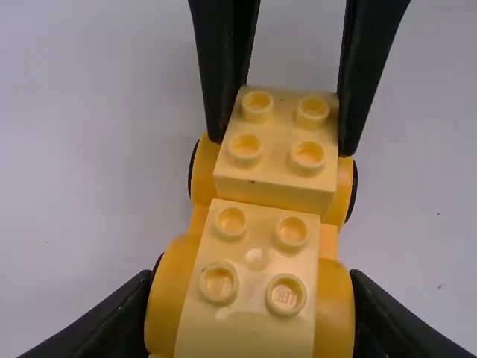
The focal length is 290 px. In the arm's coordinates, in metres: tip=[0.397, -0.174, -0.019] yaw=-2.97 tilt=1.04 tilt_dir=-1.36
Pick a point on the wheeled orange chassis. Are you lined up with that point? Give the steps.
Wheeled orange chassis: pixel (175, 306)
Going straight down, the gripper lands at: (246, 287)
Offset right in the picture ≈ -0.017 m
Offset up in the picture ≈ -0.009 m
Picture right, in the arm's axes = (cos(yaw), sin(yaw)) = (cos(-2.97), sin(-2.97)) = (-0.985, -0.171)
Picture up, in the arm's axes = (-sin(yaw), cos(yaw)) = (0.171, -0.985)
Move = offset right × picture right + offset up × picture up = -0.017 × (-0.985, -0.171) + (-0.009) × (0.171, -0.985) = (0.015, 0.012) m
Goal = tip + move = (0.397, -0.174) + (0.015, 0.012) = (0.412, -0.162) m
Length of the move = √(0.015² + 0.012²) = 0.019 m
Lined up (within 0.02 m)? 0.019 < 0.02, so yes
